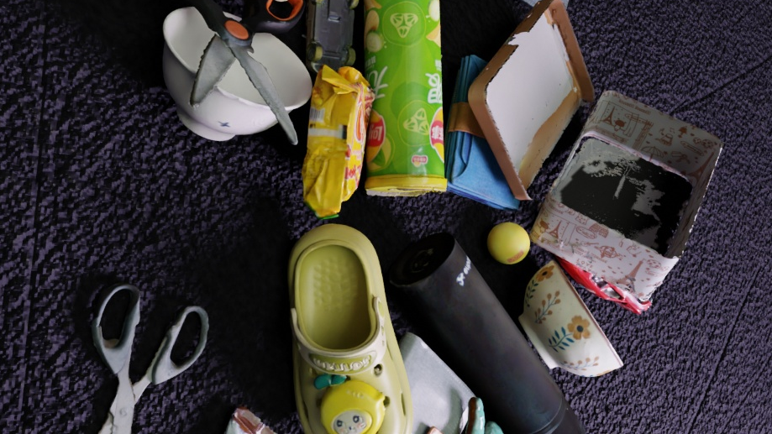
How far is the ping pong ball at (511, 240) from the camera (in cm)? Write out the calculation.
Opposite edges: (486, 243), (531, 243)
Real span ≈ 4.3 cm
Apparent span = 531 - 486 = 45 px
Focal length ≈ 770 px
Distance from the camera = focal length · real span / apparent span = 770 · 4.3 / 45 = 73.6 cm
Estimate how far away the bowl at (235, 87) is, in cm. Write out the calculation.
Opposite edges: (163, 78), (311, 79)
Real span ≈ 11.0 cm
Apparent span = √((311 - 163)² + (79 - 78)²) = 148 px
Distance from the camera = focal length · real span / apparent span = 770 · 11.0 / 148 = 57.2 cm
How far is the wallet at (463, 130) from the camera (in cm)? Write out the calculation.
Opposite edges: (468, 55), (505, 210)
Real span ≈ 15.6 cm
Apparent span = √((505 - 468)² + (210 - 55)²) = 159 px
Distance from the camera = focal length · real span / apparent span = 770 · 15.6 / 159 = 75.5 cm
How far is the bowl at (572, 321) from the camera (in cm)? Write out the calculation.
Opposite edges: (534, 273), (600, 375)
Real span ≈ 11.6 cm
Apparent span = √((600 - 534)² + (375 - 273)²) = 121 px
Distance from the camera = focal length · real span / apparent span = 770 · 11.6 / 121 = 73.8 cm
